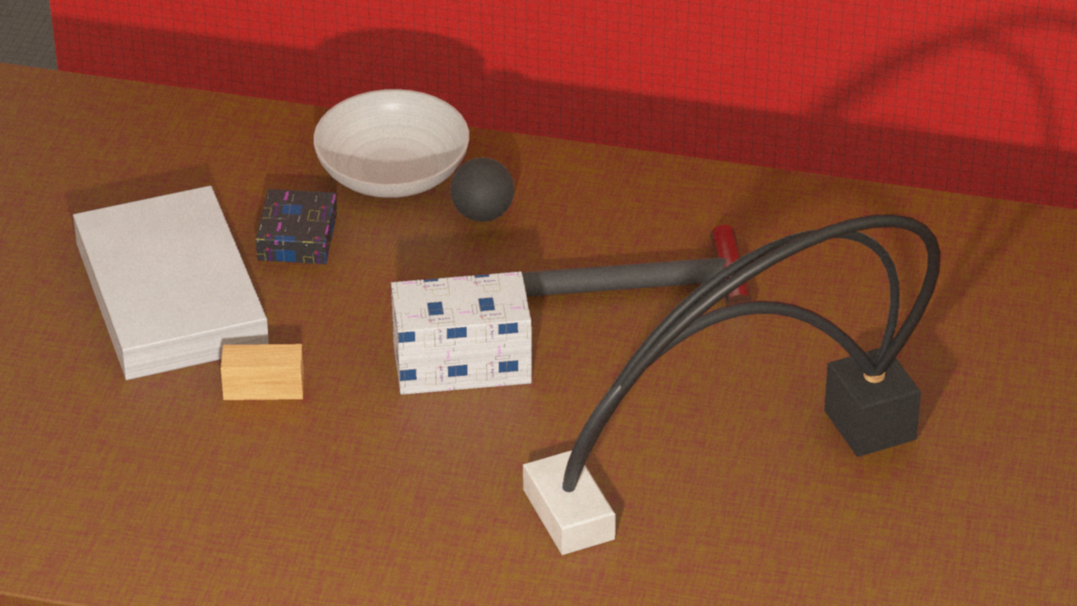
Does the gap between the lens and the box @ (296, 226) exceed 800 cm?

No.

What's the range from the camera to the block @ (262, 371)?

Close to 330 cm.

does the ball @ (482, 189) exceed 820 cm in distance from the camera

No.

What's the as-the-crow-flies distance from the block @ (262, 371) to the box @ (296, 226)?

It's about 23 cm.

How far is it from the bowl @ (391, 142) over to the spot at pixel (648, 118)?

About 39 cm, straight-line.

Roughly how far is the spot at pixel (88, 243) from the ball @ (482, 189) in the actual scene?

Looks like 41 cm.

Can you measure the spot at pixel (602, 421) to the spot at pixel (314, 558)?

Somewhere around 30 cm.

What's the z-distance of the bowl @ (391, 142) from the camera?

Around 363 cm.

